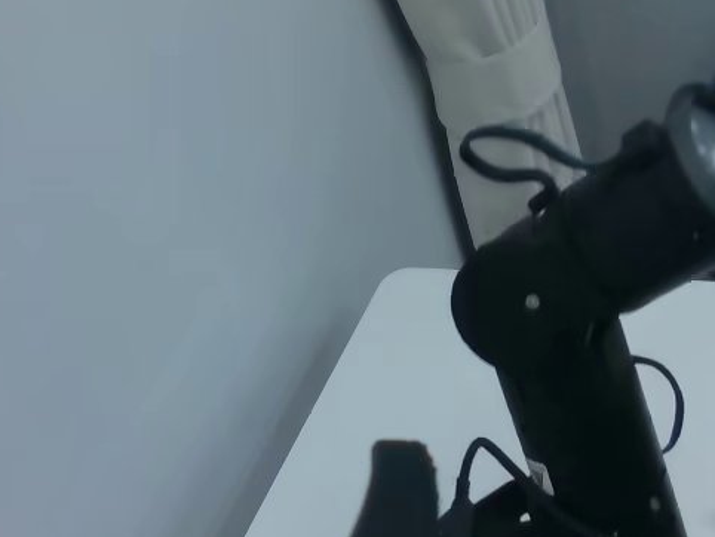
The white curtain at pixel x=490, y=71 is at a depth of 1357 mm.
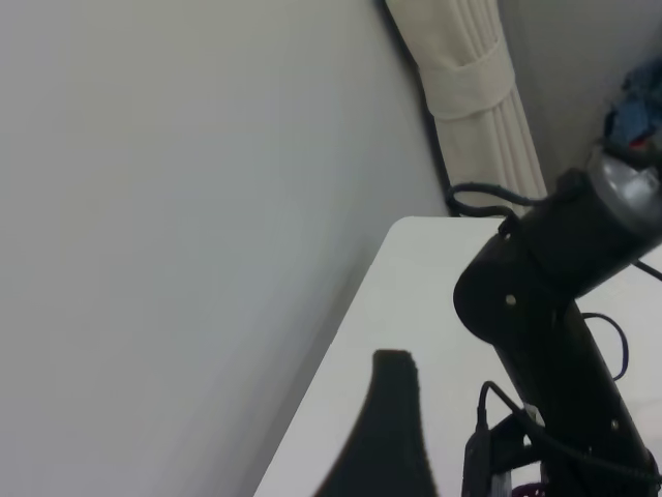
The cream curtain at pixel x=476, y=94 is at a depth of 1357 mm.
